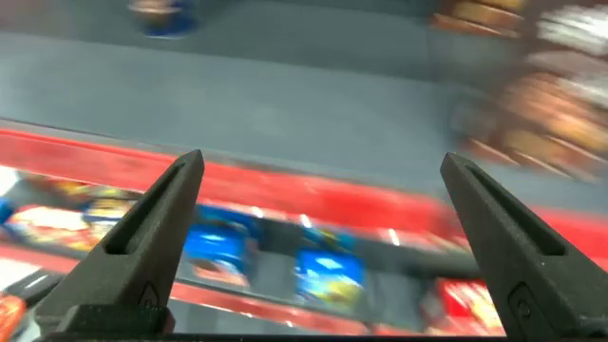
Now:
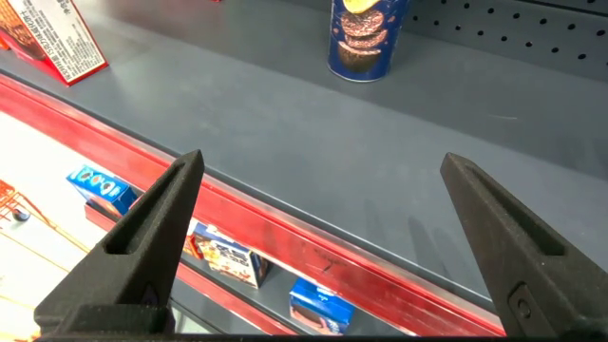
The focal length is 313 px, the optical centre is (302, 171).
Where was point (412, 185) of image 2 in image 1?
[209, 105]
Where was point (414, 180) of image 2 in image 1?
[211, 101]
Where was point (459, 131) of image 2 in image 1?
[255, 60]
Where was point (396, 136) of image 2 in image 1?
[200, 73]
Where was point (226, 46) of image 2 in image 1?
[45, 28]
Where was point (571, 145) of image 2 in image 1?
[343, 54]
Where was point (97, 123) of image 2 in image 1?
out of view
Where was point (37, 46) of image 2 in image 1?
out of view
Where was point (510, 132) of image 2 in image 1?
[297, 53]
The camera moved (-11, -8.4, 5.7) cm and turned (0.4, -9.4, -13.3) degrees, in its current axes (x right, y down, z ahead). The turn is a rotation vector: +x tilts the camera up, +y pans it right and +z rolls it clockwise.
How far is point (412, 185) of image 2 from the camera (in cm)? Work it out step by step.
Same point in image 1: (209, 105)
Lens distortion: small
Without the rotation = (209, 105) rotated by (-0.4, 9.4, 13.3) degrees = (279, 96)
Parallax in x = 279 − 412 = -133 px
Pixels from centre = 279 − 302 = -23 px
Depth = (focal length × move right − pixels from centre × move ahead) / parallax = (313 × (-11) − (-23) × 5.7) / (-133) = (-3443 − (-131.1)) / (-133) = -3311.9 / (-133) = 24.9 cm
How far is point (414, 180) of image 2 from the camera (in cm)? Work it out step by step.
Same point in image 1: (211, 101)
Lens distortion: small
Without the rotation = (211, 101) rotated by (-0.4, 9.4, 13.3) degrees = (282, 93)
Parallax in x = 282 − 414 = -132 px
Pixels from centre = 282 − 302 = -20 px
Depth = (focal length × move right − pixels from centre × move ahead) / parallax = (313 × (-11) − (-20) × 5.7) / (-132) = (-3443 − (-114)) / (-132) = -3329 / (-132) = 25.2 cm
